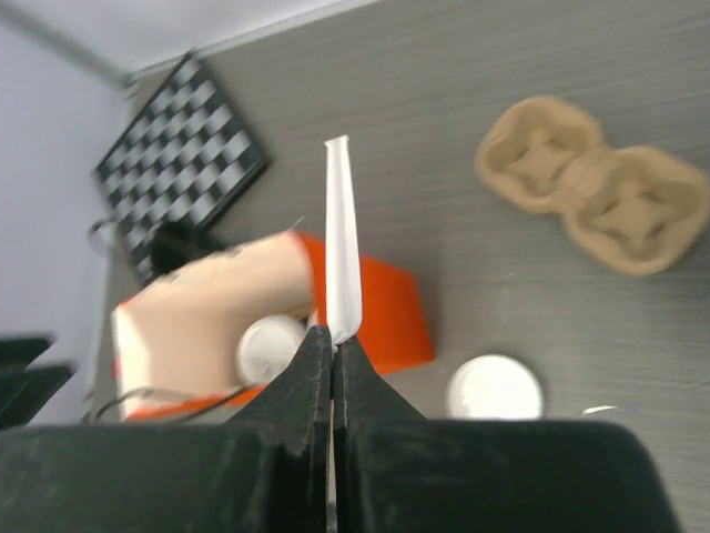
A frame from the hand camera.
Need to know the nearer one: the surface at 270,47 or the surface at 193,257.
=> The surface at 193,257 is in front.
Kindly provide the distance between the surface at 311,188 and the surface at 193,257. Report lengths in meters.
=> Best guess: 0.196 meters.
What's the z-distance of the surface at 13,272 from the camera in meters?
=> The camera is 0.813 meters from the surface at 13,272.
Need depth of the surface at 274,183 from the camera. Report lengths in meters.
=> About 0.741 meters from the camera.
Tell me the distance from the viewpoint to the surface at 547,378. Report lengths in meters.
=> The depth is 0.517 meters.
Tell me the distance between the camera and the surface at 311,188. Report lengths in meters.
=> 0.705 meters.
